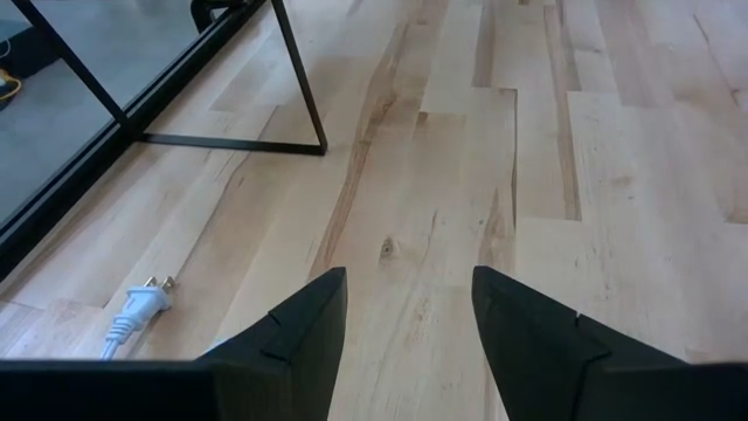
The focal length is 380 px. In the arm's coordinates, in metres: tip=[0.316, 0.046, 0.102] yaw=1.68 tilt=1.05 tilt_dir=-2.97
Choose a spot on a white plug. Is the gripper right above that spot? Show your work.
White plug: at (149, 299)
Spot straight below the gripper: (421, 392)
Gap right in the image: about -0.164 m
Gap up in the image: about 0.053 m
Image right, in the arm's axes = (cos(yaw), sin(yaw)) = (cos(1.68), sin(1.68)) = (-0.109, 0.994)
Image up, in the arm's axes = (-sin(yaw), cos(yaw)) = (-0.994, -0.109)
Move = gap right * image right + gap up * image up = -0.164 * (-0.109, 0.994) + 0.053 * (-0.994, -0.109) = (-0.035, -0.169) m
New position = tip + move = (0.316, 0.046) + (-0.035, -0.169) = (0.281, -0.123) m
Distance to move = sqrt((-0.035)^2 + (-0.169)^2) = 0.173 m
Lined up (within 0.02 m)? 0.173 >= 0.02, so no
